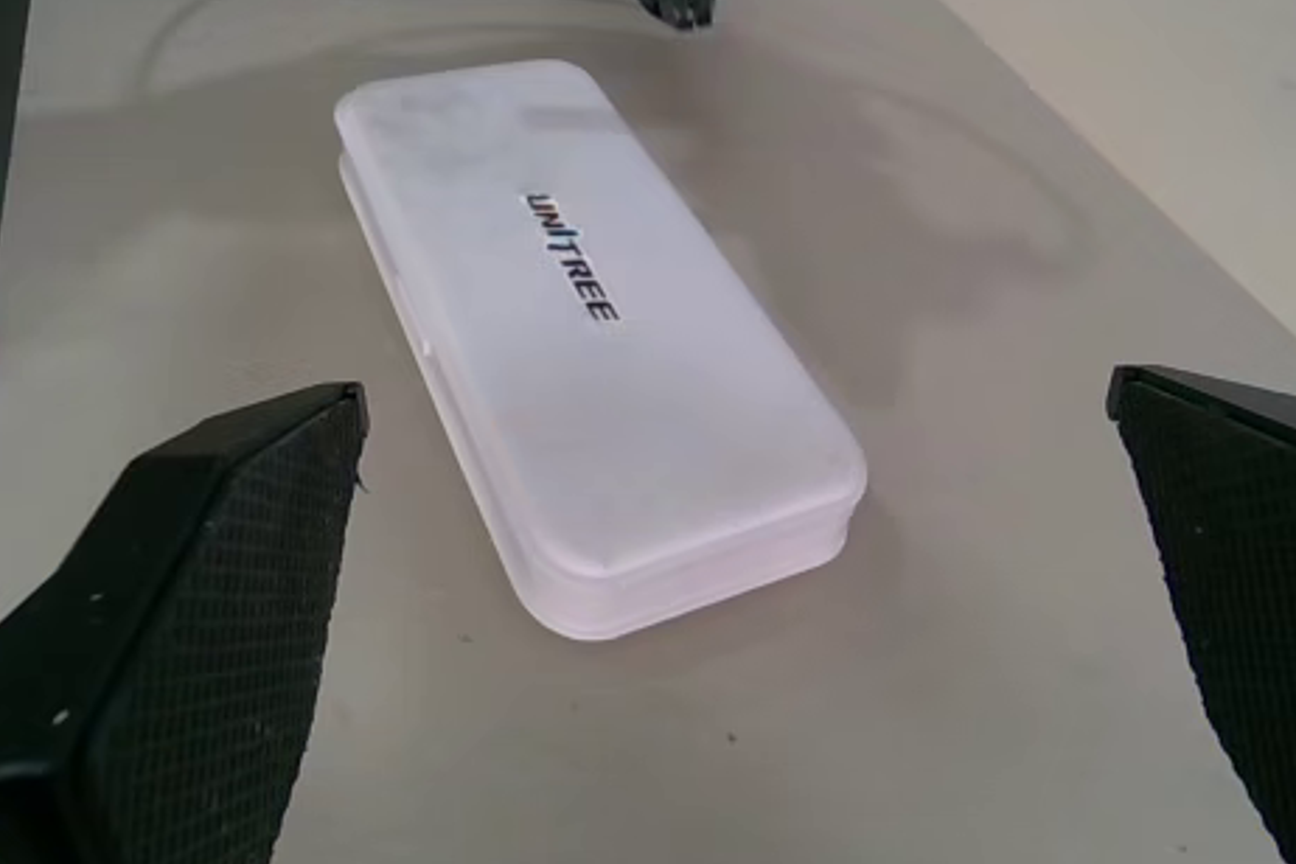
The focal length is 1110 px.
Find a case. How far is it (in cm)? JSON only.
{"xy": [660, 467], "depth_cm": 24.8}
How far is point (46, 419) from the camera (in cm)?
27.1
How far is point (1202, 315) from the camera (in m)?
0.358
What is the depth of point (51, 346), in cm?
28.8
